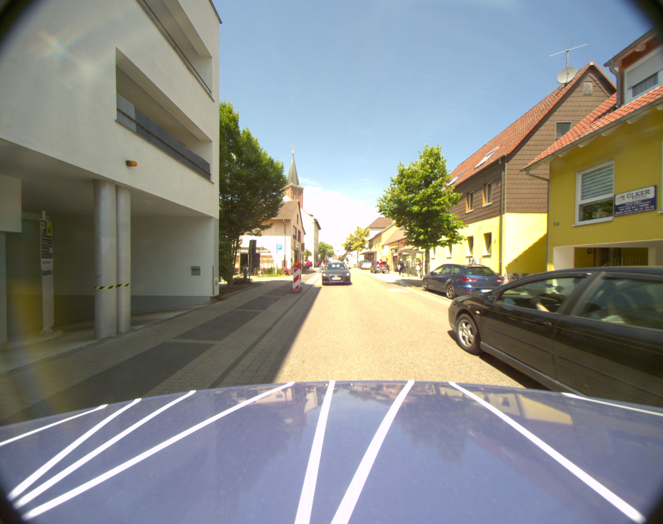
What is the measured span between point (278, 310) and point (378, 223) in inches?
2280

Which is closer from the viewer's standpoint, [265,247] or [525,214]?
[525,214]

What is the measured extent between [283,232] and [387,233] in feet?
84.3

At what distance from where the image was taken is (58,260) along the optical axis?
7.96 metres

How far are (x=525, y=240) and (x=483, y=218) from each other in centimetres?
258

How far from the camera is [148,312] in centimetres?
796

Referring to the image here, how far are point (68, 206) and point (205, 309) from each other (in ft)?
14.0

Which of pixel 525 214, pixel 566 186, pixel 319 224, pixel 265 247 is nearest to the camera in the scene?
pixel 566 186

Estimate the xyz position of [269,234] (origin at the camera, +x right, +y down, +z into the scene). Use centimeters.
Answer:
(-614, -292, 2275)

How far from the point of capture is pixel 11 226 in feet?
14.2

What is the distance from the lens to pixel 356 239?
55.6m

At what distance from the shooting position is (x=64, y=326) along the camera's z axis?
8.03m

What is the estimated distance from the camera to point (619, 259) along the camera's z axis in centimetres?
1199

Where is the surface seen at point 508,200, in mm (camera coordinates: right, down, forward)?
(9150, -3337, 12099)

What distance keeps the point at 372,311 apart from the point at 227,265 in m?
6.03

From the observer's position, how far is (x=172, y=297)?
7.96m

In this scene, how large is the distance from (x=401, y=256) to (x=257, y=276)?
17.3 metres

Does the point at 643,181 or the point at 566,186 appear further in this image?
the point at 566,186

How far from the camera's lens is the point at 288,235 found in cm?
2275

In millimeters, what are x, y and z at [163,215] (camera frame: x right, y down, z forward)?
(-5005, -1452, 6878)

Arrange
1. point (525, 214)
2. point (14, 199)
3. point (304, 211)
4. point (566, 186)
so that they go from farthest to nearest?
point (304, 211) > point (525, 214) > point (566, 186) > point (14, 199)

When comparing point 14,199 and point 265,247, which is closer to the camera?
point 14,199

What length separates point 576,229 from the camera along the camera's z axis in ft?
28.4
